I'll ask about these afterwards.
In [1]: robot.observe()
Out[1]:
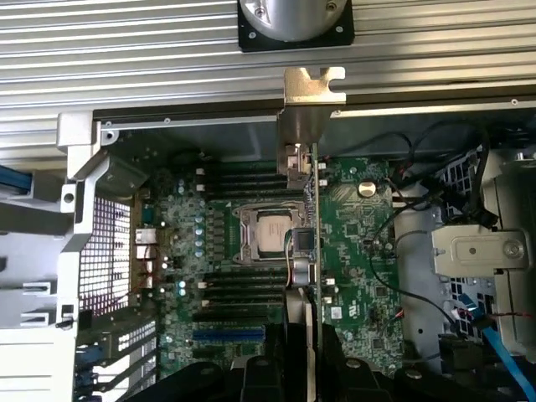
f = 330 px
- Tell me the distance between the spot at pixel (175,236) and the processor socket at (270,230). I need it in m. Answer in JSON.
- {"answer_m": 0.114}
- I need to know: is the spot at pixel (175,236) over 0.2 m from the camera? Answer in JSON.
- {"answer": true}
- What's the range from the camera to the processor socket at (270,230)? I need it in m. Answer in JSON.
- {"answer_m": 0.394}
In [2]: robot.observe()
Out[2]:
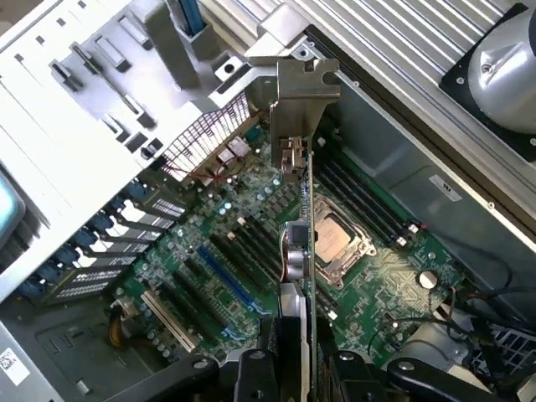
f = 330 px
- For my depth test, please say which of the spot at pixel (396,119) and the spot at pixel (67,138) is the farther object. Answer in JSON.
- {"answer": "spot at pixel (67,138)"}
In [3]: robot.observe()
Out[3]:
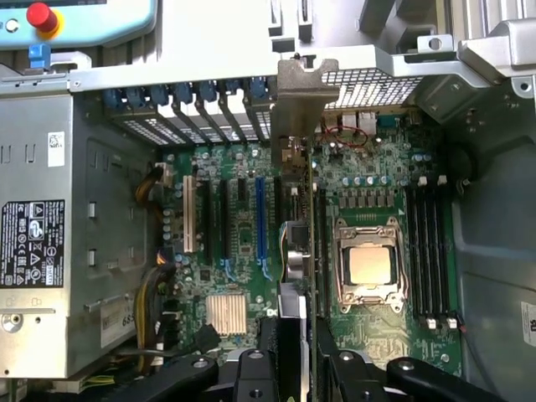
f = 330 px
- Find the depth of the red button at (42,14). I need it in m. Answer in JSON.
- {"answer_m": 0.382}
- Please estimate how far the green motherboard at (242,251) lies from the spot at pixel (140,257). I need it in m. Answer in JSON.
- {"answer_m": 0.109}
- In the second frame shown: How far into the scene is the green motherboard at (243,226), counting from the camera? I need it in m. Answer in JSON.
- {"answer_m": 0.394}
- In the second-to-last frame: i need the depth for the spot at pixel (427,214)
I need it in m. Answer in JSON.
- {"answer_m": 0.357}
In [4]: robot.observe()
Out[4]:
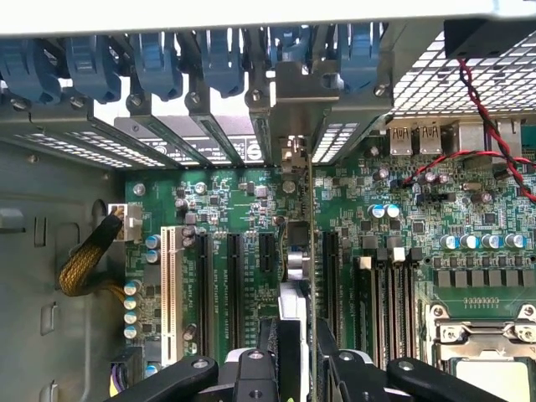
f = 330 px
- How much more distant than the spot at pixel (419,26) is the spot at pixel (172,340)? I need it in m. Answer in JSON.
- {"answer_m": 0.107}
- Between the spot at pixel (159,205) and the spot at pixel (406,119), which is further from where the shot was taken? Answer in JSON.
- {"answer": "spot at pixel (159,205)"}
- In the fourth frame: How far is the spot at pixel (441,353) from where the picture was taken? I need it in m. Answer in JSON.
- {"answer_m": 0.203}
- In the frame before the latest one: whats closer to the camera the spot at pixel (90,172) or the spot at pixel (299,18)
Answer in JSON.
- {"answer": "spot at pixel (90,172)"}
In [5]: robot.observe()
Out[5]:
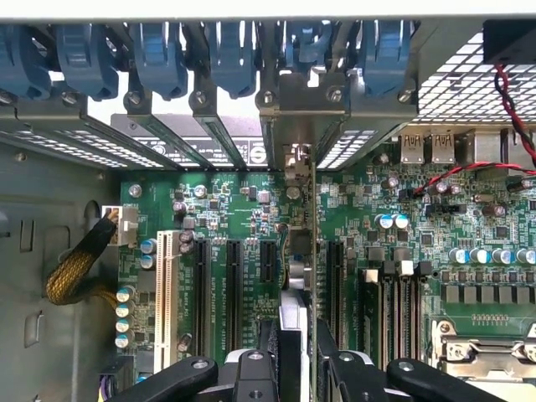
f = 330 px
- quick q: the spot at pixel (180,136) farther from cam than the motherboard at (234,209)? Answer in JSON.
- {"answer": false}
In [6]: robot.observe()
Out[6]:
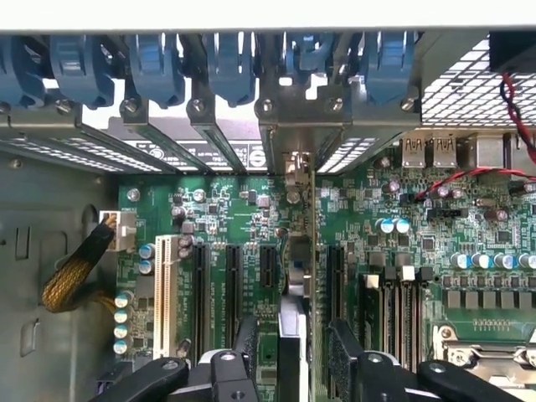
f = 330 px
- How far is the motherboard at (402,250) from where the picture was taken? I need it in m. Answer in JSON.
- {"answer_m": 0.202}
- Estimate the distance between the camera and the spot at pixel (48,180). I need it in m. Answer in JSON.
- {"answer_m": 0.156}
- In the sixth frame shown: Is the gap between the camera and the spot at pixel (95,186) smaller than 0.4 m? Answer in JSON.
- {"answer": true}
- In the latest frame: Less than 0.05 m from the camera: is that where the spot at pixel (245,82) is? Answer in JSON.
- {"answer": false}
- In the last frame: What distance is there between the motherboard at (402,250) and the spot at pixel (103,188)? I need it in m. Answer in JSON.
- {"answer_m": 0.189}
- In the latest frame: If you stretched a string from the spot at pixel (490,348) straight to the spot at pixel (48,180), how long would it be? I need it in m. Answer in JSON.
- {"answer_m": 0.259}
